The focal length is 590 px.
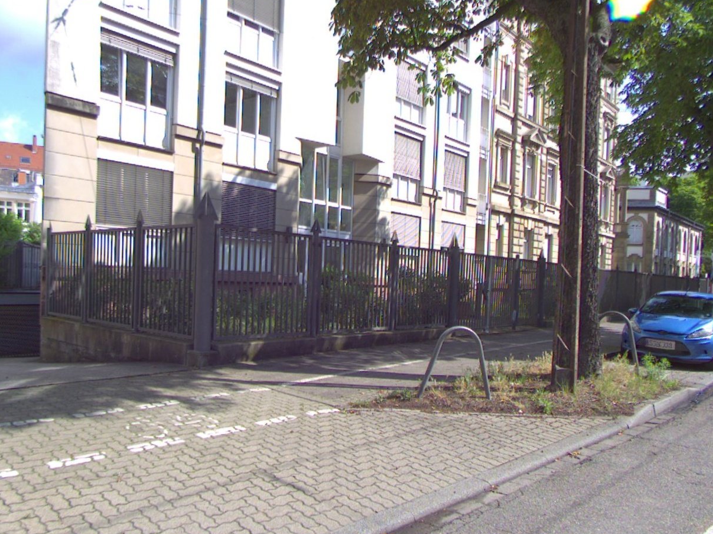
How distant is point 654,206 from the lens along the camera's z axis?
53.1 metres

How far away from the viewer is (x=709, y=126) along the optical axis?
17194mm

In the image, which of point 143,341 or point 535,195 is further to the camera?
point 535,195

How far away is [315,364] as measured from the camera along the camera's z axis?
9.00 metres

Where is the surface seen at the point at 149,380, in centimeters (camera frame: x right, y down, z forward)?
(-259, 138, 704)

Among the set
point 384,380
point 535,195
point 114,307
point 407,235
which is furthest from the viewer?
point 535,195

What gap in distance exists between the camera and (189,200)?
1515 cm

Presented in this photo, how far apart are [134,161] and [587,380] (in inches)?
426

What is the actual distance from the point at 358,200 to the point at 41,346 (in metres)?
12.6

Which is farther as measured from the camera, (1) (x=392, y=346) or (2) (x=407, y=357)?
(1) (x=392, y=346)

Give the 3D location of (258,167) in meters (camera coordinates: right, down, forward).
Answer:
(-2.93, -2.87, 17.30)

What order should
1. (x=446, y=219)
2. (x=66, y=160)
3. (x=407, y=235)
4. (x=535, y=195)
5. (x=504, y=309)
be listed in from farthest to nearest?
(x=535, y=195), (x=446, y=219), (x=407, y=235), (x=504, y=309), (x=66, y=160)

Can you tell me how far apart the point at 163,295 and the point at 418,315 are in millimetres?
6311

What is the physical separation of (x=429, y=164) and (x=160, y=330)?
1696cm

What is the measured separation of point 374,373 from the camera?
8509 millimetres

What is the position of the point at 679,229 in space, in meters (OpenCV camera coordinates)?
(29.85, -3.25, 59.87)

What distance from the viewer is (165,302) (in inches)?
370

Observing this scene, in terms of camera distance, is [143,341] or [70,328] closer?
[143,341]

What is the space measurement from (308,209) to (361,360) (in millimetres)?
13270

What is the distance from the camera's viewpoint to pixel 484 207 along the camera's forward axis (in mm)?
28491

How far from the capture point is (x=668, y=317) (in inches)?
505

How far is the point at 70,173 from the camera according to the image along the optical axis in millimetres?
12478

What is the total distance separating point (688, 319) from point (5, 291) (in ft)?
78.7
